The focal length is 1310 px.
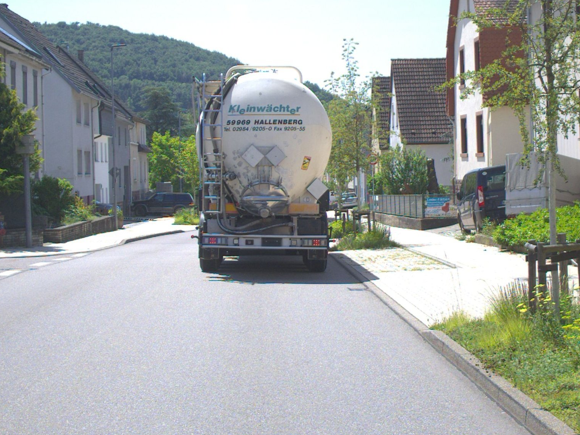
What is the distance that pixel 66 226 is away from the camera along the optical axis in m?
45.7

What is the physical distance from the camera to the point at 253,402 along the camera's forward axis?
32.0ft

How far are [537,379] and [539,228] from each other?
1927 cm

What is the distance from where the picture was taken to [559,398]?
912 cm

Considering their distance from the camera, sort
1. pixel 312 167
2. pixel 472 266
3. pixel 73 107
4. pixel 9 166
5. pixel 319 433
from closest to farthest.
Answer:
pixel 319 433 < pixel 312 167 < pixel 472 266 < pixel 9 166 < pixel 73 107

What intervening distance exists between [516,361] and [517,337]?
3.10 ft

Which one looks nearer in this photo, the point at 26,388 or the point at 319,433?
the point at 319,433

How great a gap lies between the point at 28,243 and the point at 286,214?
53.2ft

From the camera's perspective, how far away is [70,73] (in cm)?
6793

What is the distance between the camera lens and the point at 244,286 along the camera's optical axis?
21.9 m

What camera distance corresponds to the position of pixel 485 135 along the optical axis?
169 ft

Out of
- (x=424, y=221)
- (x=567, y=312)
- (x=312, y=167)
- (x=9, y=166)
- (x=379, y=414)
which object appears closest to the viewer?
(x=379, y=414)

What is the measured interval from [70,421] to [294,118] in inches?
579

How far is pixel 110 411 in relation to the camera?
9.37 meters

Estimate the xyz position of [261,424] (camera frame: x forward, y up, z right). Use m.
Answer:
(8.89, -1.40, -0.19)

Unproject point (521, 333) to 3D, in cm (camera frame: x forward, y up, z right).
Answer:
(1161, -103, 205)

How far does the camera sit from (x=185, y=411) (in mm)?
9495

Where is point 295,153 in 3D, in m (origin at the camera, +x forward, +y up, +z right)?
(23.10, 1.12, 0.10)

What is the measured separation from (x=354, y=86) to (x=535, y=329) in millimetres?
25806

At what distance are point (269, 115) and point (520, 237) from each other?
8.53 metres

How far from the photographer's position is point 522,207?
106 feet

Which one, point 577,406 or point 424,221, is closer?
point 577,406

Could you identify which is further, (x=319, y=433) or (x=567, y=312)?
(x=567, y=312)
